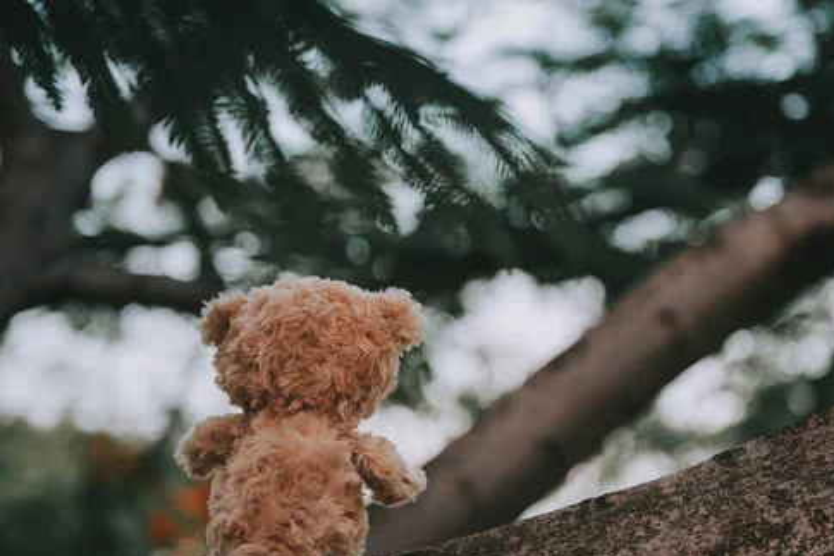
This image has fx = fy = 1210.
How long is the teddy bear head located at 310,345 in reality? Reply in plain English.
I'd guess 14.3 cm.

How far is the brown teddy bear located at 298,432 from me, looking through this camera? Reply in plain English.
78.8 cm, roughly.

To grasp the teddy bear arm located at 386,472, what opening width is needed? Reply in plain English.
Probably around 2.8 cm.

Could you estimate how far the teddy bear arm located at 386,472 is from the camera? Reply in plain English.
Close to 79.1 cm.

